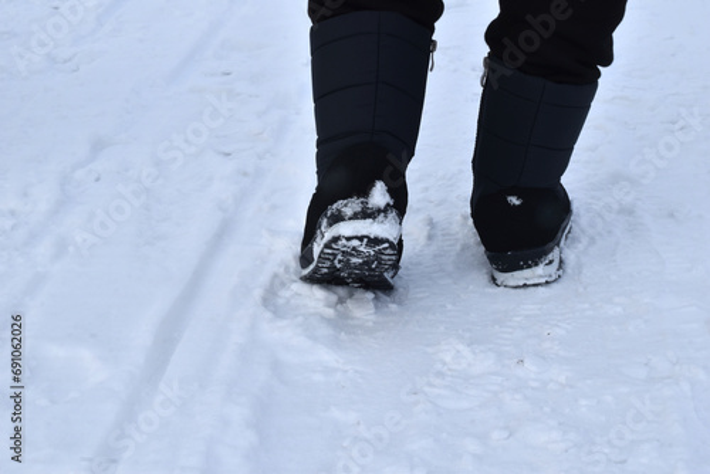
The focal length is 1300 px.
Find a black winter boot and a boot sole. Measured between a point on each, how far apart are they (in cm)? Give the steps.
Black winter boot: pixel (362, 145), depth: about 139.8 cm
Boot sole: pixel (355, 263), depth: about 138.3 cm
Offset across the image: about 12.7 cm
Depth offset = 139.8 - 138.3 = 1.5 cm
Distance = sqrt(offset across the image^2 + depth offset^2) = sqrt(12.7^2 + 1.5^2) = 12.8 cm
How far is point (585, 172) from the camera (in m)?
1.741
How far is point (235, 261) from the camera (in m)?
1.536
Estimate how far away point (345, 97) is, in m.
1.407
